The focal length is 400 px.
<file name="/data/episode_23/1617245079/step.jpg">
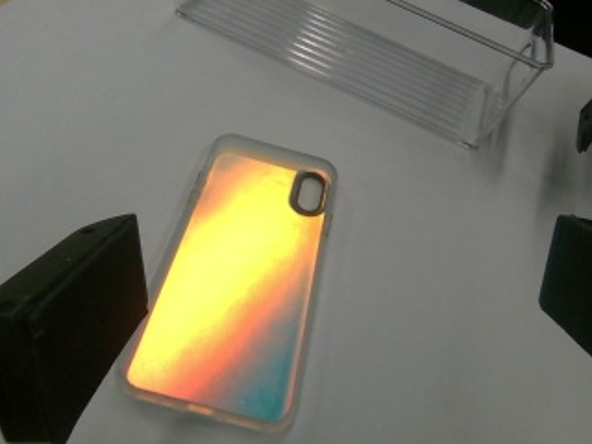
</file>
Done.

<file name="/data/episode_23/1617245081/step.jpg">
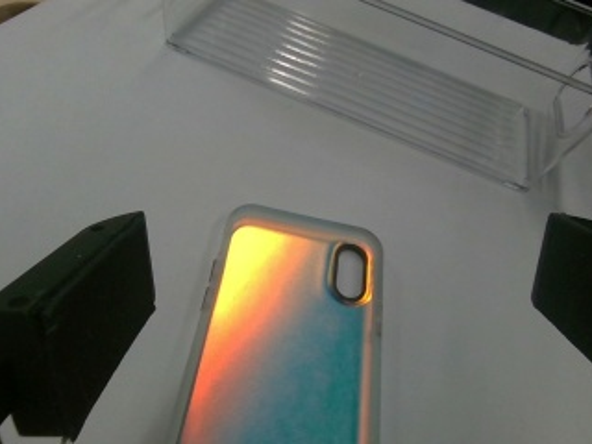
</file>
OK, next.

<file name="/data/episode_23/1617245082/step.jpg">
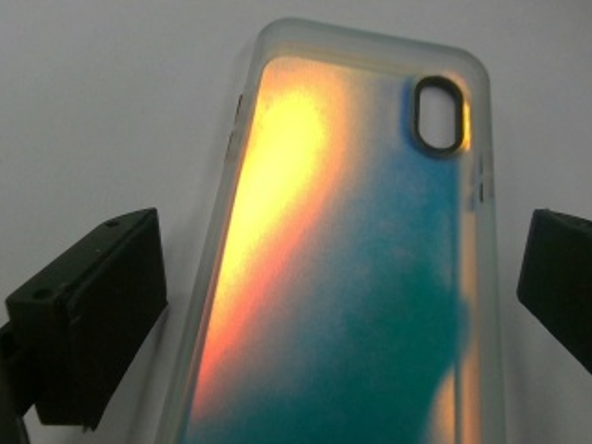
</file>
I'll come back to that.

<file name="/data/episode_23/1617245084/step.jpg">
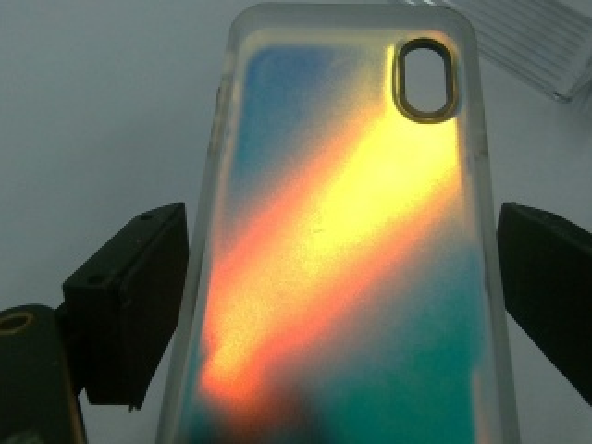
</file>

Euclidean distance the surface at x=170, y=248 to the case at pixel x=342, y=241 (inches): 1.4
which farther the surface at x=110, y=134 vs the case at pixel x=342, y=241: surface at x=110, y=134
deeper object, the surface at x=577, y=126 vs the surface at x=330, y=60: surface at x=577, y=126
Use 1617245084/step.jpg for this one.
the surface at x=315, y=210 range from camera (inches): 3.5
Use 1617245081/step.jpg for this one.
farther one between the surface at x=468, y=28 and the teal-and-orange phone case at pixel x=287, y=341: surface at x=468, y=28
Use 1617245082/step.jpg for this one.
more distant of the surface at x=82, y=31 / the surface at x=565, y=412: surface at x=82, y=31
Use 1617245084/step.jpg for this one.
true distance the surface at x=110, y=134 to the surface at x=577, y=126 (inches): 10.4
